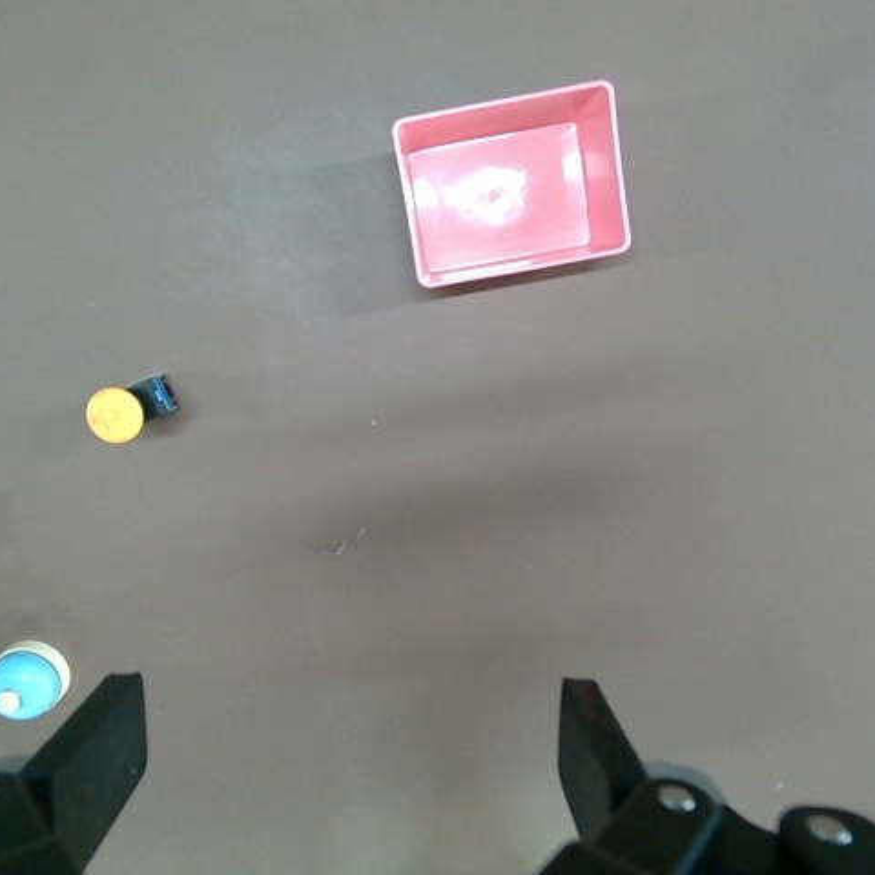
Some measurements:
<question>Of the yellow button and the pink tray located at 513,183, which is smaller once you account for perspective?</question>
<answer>yellow button</answer>
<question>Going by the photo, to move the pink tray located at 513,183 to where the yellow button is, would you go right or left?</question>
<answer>left</answer>
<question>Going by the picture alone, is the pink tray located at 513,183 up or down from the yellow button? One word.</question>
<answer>up</answer>
